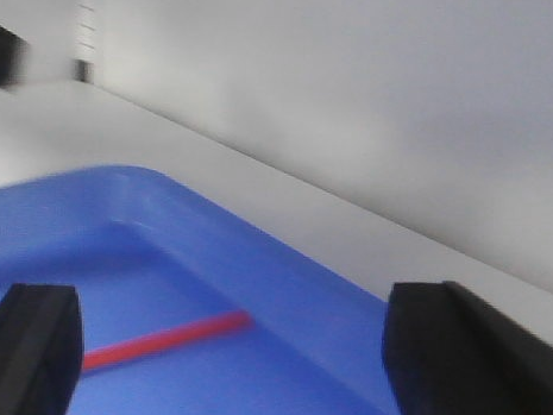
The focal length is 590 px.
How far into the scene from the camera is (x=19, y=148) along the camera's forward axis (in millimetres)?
463

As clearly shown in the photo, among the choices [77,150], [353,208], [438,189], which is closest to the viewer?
[438,189]

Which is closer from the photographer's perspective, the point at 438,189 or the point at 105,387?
the point at 105,387

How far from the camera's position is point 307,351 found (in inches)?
10.79

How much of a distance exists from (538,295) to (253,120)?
24.3 centimetres

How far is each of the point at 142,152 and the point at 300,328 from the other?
0.26m

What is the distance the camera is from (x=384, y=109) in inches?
15.47

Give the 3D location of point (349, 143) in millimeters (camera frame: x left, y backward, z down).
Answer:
(-52, -423, -46)

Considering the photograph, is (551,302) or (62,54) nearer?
(551,302)

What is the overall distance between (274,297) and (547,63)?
0.625 feet

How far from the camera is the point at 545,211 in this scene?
34.4 centimetres

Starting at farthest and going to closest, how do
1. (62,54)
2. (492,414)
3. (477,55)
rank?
1. (62,54)
2. (477,55)
3. (492,414)

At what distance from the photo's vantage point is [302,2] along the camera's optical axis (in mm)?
416

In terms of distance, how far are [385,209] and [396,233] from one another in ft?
0.08

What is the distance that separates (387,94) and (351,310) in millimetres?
179

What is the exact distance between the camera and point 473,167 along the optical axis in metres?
0.36

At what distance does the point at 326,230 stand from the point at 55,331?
0.31 meters

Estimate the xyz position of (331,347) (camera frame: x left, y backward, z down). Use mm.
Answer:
(-24, -267, 62)

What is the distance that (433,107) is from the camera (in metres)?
0.37

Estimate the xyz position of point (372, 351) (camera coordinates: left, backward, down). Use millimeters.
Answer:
(-40, -256, 60)

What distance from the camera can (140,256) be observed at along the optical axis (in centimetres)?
32.4

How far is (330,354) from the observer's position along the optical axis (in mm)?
267
